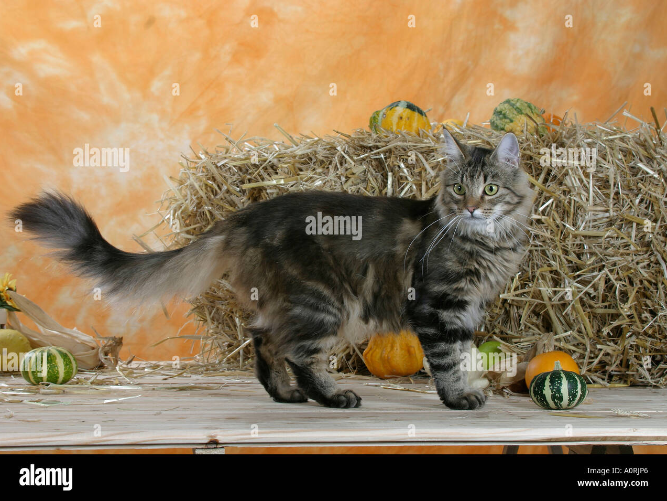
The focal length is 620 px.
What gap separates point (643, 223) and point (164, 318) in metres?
3.07

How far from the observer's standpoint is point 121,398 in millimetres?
2285

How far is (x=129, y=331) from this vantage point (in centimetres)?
431

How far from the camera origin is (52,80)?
404cm

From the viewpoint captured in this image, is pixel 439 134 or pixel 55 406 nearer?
pixel 55 406

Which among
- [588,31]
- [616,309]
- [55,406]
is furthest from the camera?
[588,31]

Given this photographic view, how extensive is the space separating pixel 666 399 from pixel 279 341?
145 cm

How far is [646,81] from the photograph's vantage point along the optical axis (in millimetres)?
3974

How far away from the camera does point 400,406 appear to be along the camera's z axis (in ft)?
7.11

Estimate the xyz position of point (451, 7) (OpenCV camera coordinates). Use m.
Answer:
(0.80, -1.64, 4.17)

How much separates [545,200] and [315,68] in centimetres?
210

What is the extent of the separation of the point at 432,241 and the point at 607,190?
0.94m

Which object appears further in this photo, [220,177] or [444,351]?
[220,177]

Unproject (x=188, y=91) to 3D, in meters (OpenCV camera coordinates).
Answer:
(-0.99, -1.08, 4.20)

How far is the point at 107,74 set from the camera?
414 centimetres

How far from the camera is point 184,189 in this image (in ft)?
10.9

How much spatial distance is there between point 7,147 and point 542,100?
350 cm

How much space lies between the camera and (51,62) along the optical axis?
4040 mm

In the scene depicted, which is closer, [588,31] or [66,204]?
[66,204]

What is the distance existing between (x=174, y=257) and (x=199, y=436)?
0.90 metres

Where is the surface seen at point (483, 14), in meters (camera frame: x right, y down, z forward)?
(1.01, -1.59, 4.16)

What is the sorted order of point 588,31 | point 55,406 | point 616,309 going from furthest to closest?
point 588,31 → point 616,309 → point 55,406

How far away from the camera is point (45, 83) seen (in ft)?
13.2
